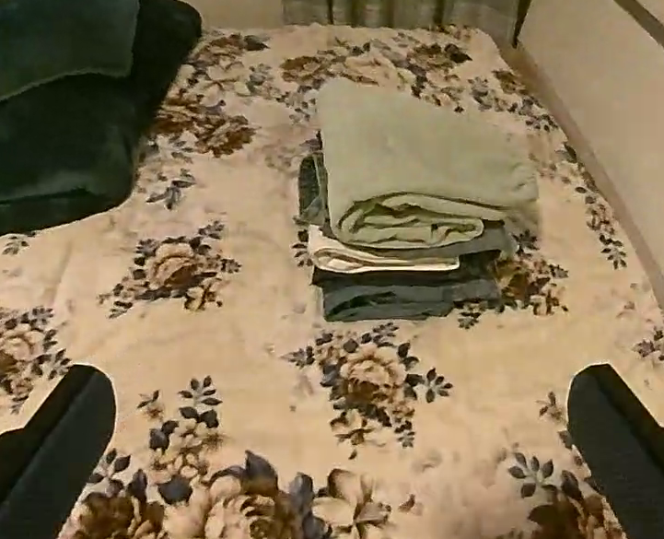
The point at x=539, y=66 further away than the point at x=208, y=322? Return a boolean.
True
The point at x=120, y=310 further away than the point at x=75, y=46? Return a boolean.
False
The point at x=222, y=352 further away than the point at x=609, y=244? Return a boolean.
False
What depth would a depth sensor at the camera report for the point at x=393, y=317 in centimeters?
Approximately 93.2 cm
